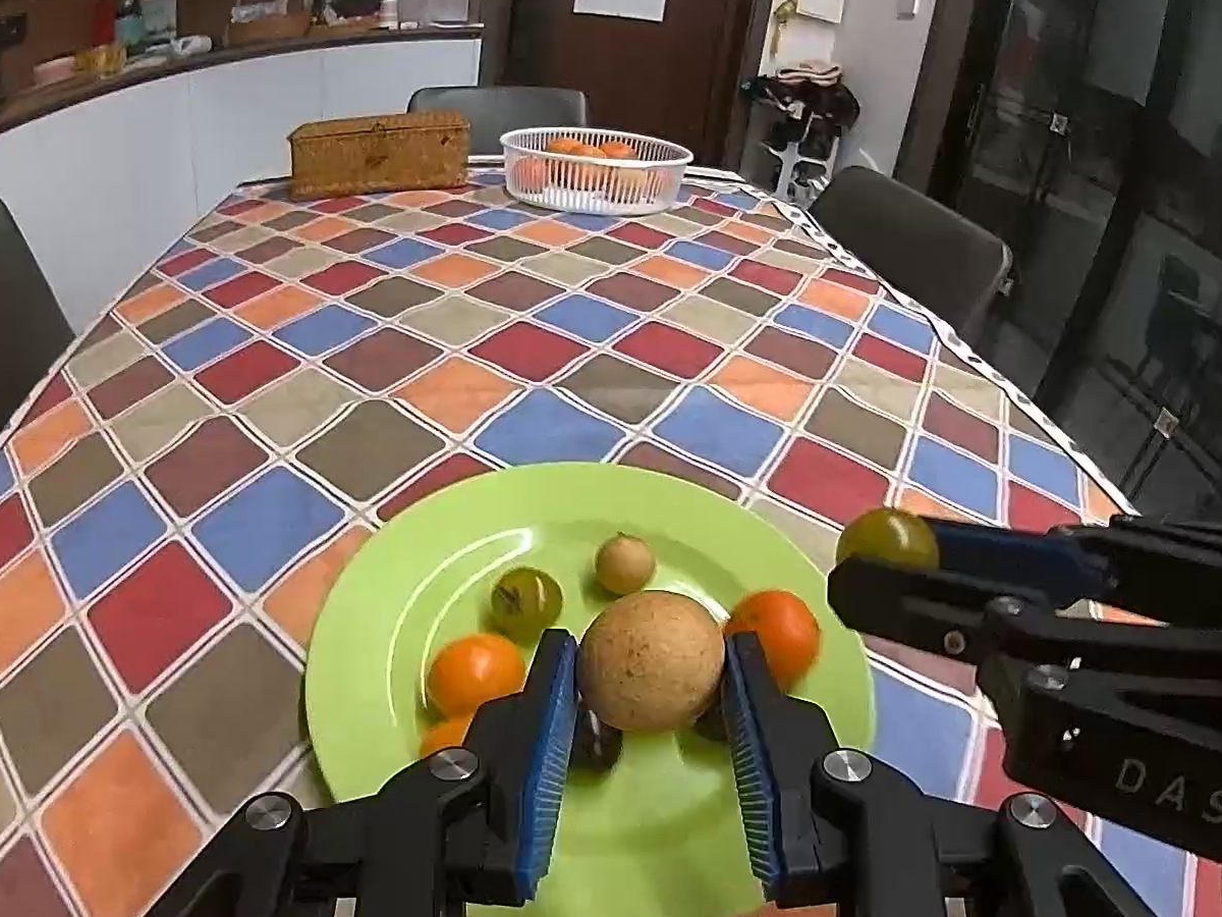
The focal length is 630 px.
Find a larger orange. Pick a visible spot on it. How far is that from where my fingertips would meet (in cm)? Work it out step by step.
Where the fingertips would meet: pixel (648, 653), depth ≈ 13.1 cm
Larger orange: pixel (783, 623), depth ≈ 22.6 cm
Ahead = object depth − fingertip depth = 22.6 − 13.1 = 9.5 cm
Right of the fingertips ≈ 5.0 cm
Down from the fingertips ≈ 1.5 cm
Total distance = √(ahead² + right² + down²) = √(9.5² + 5.0² + 1.5²) = 10.8 cm
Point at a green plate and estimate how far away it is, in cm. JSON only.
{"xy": [647, 866], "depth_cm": 17.4}
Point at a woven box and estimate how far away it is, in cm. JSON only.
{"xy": [376, 153], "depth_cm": 69.0}
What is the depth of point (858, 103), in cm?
175.1
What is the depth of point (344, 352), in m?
0.40
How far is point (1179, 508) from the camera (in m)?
0.98
